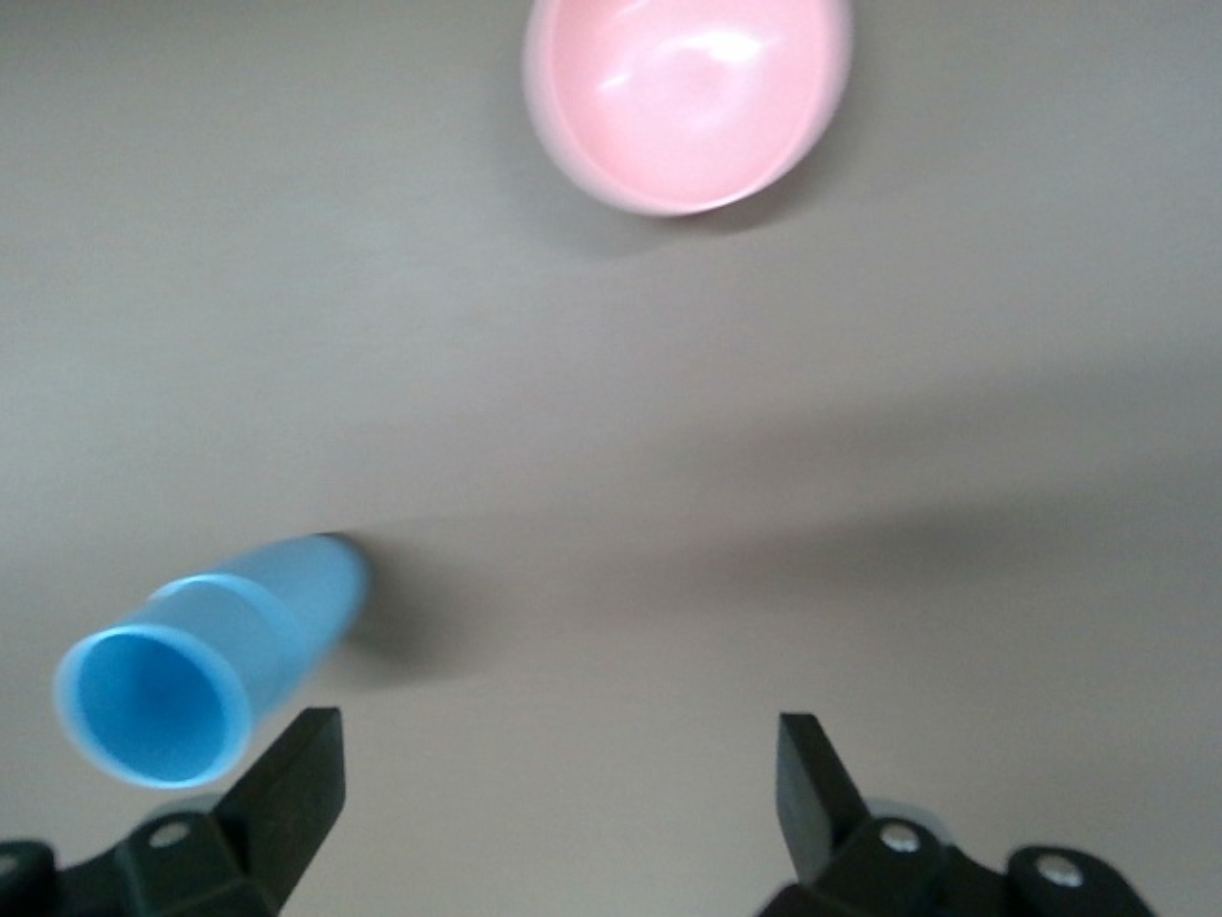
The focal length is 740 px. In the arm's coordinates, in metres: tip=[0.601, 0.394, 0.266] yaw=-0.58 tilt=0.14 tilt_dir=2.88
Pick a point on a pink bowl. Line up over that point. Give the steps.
Pink bowl: pixel (673, 106)
Spot straight below the gripper: (653, 491)
Error right in the image ≈ 0.013 m
Error up in the image ≈ 0.203 m
Image right, in the arm's axes = (cos(yaw), sin(yaw)) = (cos(-0.58), sin(-0.58)) = (0.836, -0.548)
Image up, in the arm's axes = (-sin(yaw), cos(yaw)) = (0.548, 0.836)
Move = error right × image right + error up × image up = 0.013 × (0.836, -0.548) + 0.203 × (0.548, 0.836) = (0.122, 0.163) m
Goal = tip + move = (0.601, 0.394) + (0.122, 0.163) = (0.723, 0.557) m
Length of the move = √(0.122² + 0.163²) = 0.204 m
Lined up before moving (within 0.02 m)? 0.204 ≥ 0.02, so no
